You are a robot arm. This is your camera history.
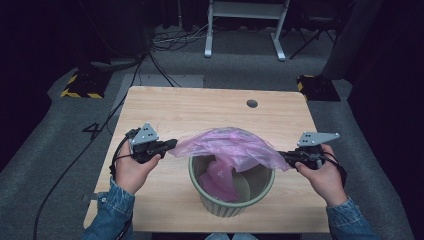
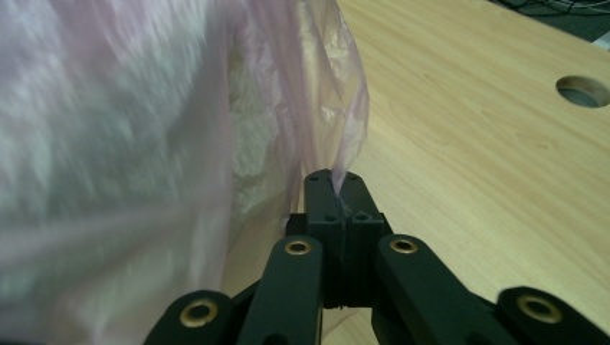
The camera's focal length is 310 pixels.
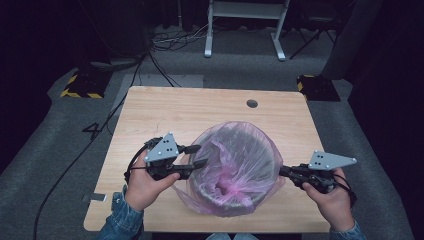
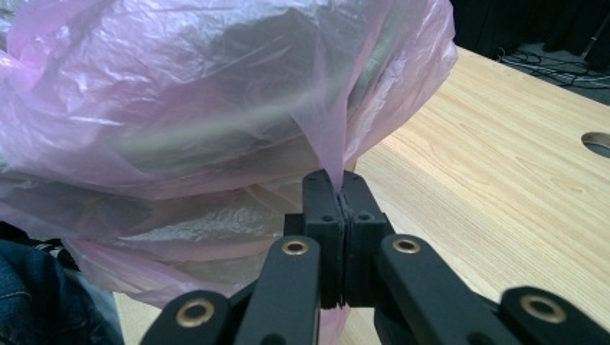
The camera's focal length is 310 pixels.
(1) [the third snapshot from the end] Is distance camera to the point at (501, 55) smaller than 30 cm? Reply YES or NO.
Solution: NO
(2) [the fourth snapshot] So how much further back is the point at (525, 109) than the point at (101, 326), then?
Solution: about 14.2 cm
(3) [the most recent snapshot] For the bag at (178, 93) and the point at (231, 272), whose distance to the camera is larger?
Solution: the point at (231, 272)
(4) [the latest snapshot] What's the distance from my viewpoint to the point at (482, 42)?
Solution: about 159.0 cm
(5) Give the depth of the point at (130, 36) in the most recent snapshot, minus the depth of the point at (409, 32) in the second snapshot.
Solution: -30.9 cm
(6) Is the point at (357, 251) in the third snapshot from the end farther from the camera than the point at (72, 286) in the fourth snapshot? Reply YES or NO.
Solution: NO
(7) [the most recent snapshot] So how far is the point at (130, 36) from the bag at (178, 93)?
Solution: about 2.2 cm
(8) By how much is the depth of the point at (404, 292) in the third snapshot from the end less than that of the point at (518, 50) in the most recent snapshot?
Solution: 183.6 cm
